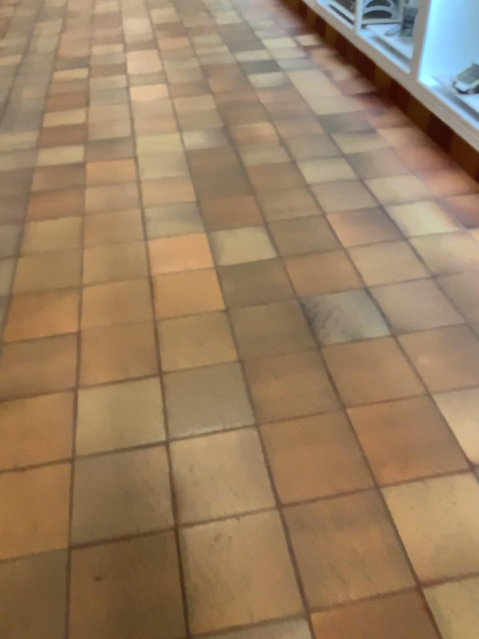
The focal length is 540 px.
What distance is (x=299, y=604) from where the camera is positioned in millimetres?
1164

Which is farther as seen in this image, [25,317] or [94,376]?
[25,317]

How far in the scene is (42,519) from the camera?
4.33 feet

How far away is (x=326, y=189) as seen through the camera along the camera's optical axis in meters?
2.44

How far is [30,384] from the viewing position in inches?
64.8

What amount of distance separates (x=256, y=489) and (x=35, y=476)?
0.58 metres

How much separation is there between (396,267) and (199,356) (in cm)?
83

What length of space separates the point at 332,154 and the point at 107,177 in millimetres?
1118

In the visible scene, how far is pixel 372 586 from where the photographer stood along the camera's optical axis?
117cm

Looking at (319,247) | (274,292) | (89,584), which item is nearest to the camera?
(89,584)

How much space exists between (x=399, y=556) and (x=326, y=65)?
3363mm

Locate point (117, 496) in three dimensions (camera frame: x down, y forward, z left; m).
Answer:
(0.46, 1.36, 0.31)

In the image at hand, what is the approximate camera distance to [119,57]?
3996 millimetres

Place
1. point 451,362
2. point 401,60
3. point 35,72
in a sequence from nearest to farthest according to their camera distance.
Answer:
point 451,362, point 401,60, point 35,72

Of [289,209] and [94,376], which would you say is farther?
[289,209]

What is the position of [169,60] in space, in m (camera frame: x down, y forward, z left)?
(-1.84, 3.90, 0.50)

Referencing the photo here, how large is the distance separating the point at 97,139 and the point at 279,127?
1.00 meters

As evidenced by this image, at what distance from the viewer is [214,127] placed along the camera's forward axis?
9.80ft

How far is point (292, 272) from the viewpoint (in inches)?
78.8

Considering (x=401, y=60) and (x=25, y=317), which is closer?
(x=25, y=317)

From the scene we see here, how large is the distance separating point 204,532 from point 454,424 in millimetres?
734

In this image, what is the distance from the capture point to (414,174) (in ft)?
8.22

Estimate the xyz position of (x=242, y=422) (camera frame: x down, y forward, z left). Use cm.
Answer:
(31, 152, -1)
